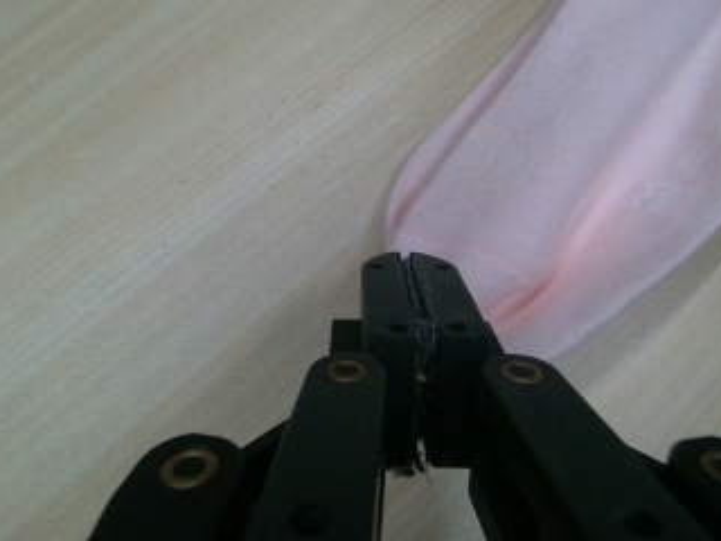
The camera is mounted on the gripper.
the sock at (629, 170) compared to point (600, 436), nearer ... Point (600, 436).
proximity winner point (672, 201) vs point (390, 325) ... Point (390, 325).
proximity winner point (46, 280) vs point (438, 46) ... Point (46, 280).
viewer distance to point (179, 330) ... 12.9 cm.
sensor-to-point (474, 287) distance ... 11.8 cm.
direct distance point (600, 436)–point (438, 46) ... 13.4 cm.
